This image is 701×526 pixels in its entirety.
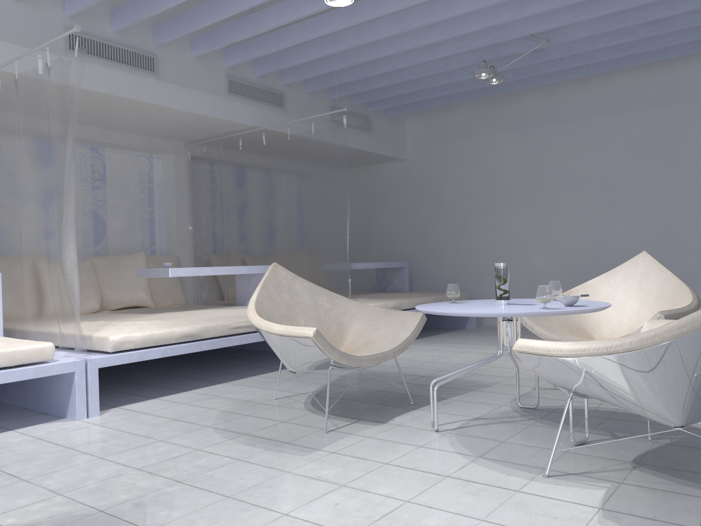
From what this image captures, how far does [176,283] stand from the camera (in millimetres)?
5754

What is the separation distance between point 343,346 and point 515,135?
4.26 metres

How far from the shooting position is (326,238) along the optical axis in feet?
16.3

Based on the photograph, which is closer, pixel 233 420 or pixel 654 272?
pixel 233 420

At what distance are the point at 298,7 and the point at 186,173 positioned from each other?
2.42 meters

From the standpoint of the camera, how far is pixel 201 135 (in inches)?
226

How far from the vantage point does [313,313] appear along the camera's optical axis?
3.31m

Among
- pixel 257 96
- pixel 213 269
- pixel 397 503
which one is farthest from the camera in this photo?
pixel 257 96

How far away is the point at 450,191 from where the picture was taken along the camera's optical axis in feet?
23.4

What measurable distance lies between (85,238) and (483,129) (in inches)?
171

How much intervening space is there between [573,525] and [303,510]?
2.52 ft

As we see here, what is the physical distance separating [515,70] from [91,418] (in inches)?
187

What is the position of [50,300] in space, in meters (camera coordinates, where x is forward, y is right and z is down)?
(3.34, -1.65, 0.21)

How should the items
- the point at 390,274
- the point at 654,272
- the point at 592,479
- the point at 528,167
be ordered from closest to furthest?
the point at 592,479, the point at 654,272, the point at 528,167, the point at 390,274

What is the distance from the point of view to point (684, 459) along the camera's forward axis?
217 cm

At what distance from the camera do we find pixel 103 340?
3205mm

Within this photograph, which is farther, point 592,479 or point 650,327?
point 650,327

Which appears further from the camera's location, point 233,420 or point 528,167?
point 528,167

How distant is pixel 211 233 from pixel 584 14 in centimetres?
367

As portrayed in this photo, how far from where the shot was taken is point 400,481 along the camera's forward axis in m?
2.04

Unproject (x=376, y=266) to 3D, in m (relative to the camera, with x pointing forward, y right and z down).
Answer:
(6.52, 0.28, 0.03)

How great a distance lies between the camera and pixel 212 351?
17.7 ft

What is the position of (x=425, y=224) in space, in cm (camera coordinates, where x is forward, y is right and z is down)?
(735, 91, -46)
